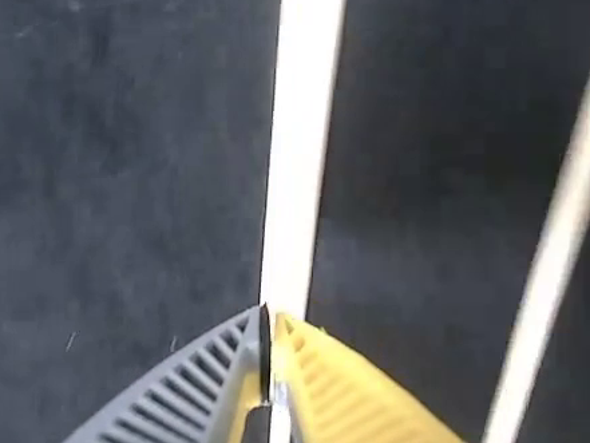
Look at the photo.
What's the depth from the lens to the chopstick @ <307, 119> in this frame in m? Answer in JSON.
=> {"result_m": 0.131}
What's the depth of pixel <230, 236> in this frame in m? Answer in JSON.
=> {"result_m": 0.144}
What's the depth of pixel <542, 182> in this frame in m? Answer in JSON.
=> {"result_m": 0.136}
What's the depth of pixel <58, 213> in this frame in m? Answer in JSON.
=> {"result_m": 0.142}
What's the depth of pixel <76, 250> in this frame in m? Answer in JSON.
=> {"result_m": 0.146}
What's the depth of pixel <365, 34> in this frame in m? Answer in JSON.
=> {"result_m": 0.123}
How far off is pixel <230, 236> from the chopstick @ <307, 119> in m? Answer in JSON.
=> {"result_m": 0.033}
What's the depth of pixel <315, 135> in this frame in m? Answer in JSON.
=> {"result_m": 0.133}
